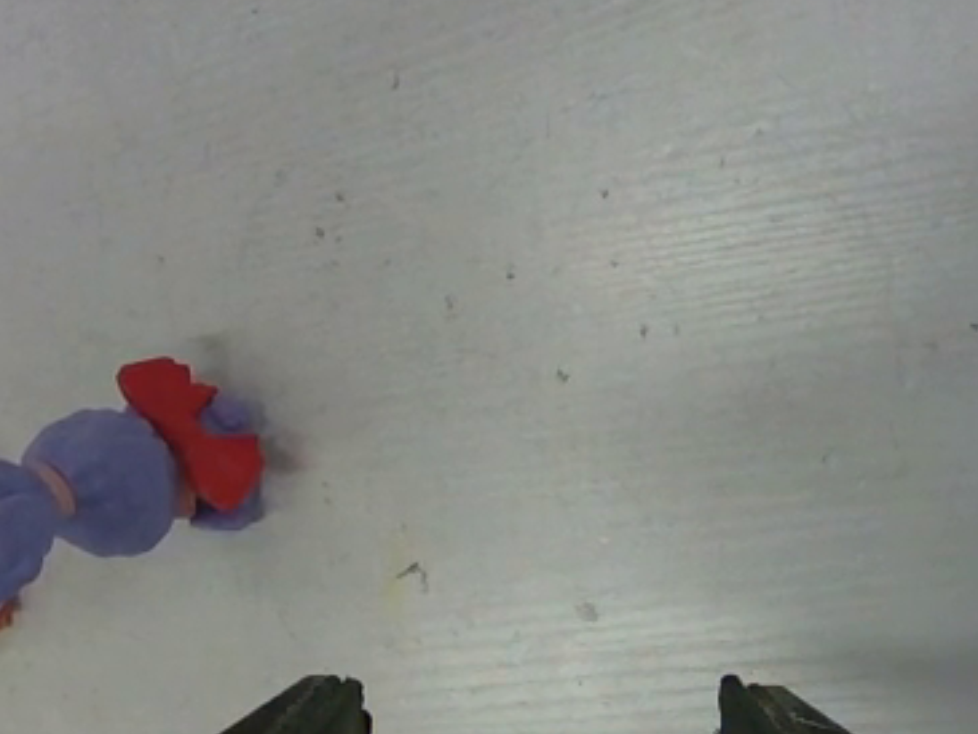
Fingertips: closer than 20 cm to the red bow near (x=213, y=454)? Return a boolean.
True
